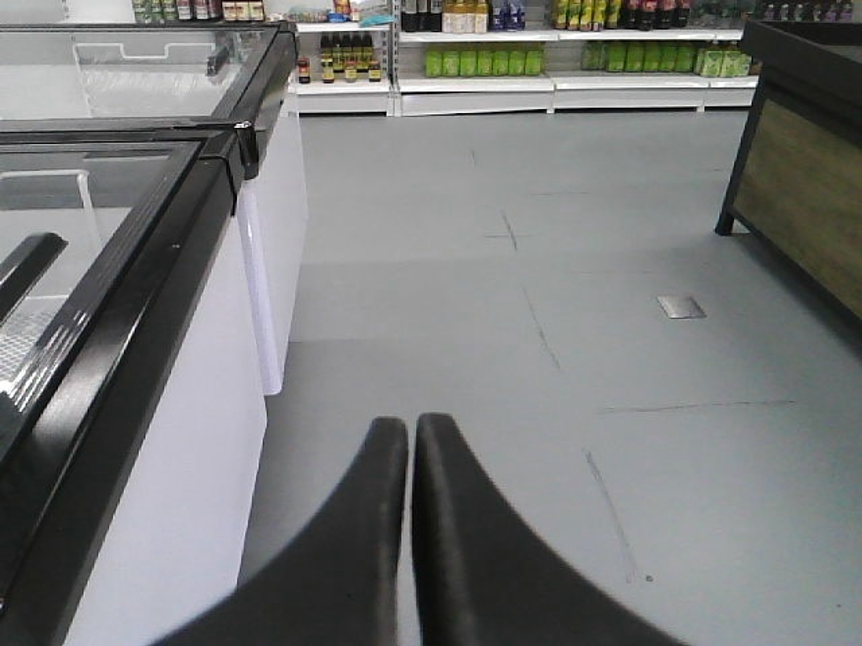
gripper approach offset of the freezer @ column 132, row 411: 325 mm
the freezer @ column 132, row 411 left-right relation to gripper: left
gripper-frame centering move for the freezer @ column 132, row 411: left by 201 mm, down by 188 mm
